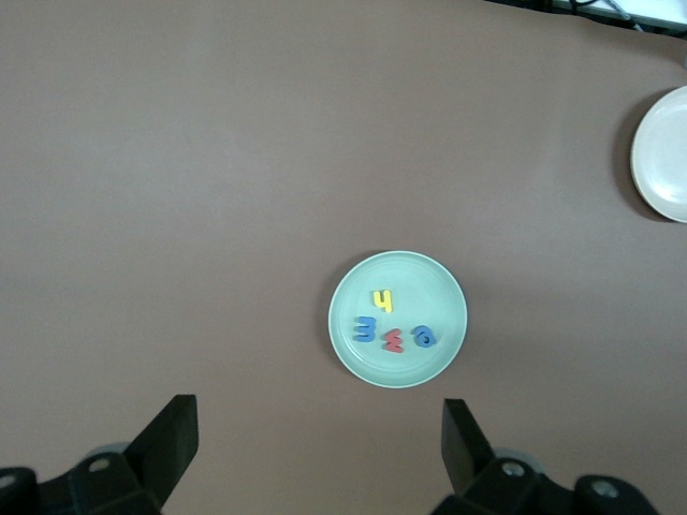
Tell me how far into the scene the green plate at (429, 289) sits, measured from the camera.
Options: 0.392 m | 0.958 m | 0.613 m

0.613 m

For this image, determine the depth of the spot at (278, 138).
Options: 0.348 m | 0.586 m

0.586 m

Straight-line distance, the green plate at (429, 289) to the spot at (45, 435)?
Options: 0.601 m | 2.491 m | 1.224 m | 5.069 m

0.601 m

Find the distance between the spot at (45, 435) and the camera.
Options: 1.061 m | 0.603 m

0.603 m

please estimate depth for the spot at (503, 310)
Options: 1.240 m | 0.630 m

0.630 m

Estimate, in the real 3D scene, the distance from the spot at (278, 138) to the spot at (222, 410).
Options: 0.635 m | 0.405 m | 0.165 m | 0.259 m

0.405 m

